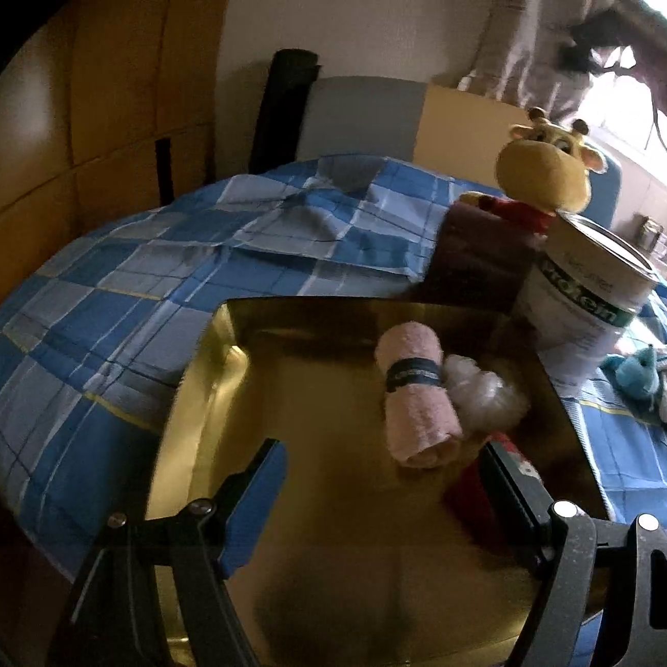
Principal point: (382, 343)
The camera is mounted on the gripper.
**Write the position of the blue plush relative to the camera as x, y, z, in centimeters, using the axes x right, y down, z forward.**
[31.9, 2.0, 30.4]

